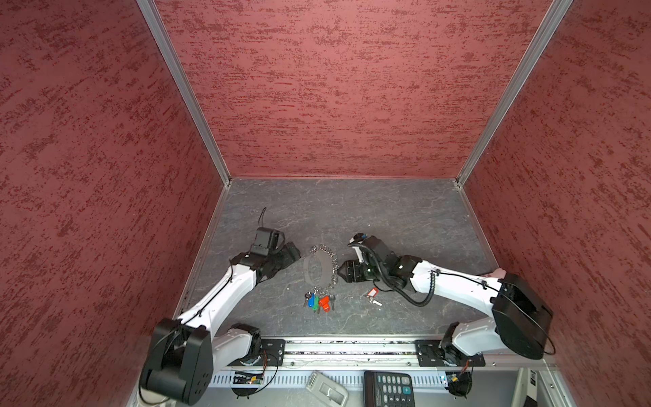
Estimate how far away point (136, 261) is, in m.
0.699
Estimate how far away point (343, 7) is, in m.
0.723
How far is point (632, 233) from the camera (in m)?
0.556
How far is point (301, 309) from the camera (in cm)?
83.6
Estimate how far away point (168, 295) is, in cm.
83.8
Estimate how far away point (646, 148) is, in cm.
53.3
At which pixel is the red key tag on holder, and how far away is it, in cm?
(324, 302), 85.4 cm
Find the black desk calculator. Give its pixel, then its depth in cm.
(380, 389), 67.6 cm
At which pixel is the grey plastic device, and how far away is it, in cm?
(331, 391), 68.1 cm
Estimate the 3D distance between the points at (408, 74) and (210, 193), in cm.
95.6
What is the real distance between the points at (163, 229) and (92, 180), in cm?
27.5
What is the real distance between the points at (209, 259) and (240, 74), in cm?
70.8
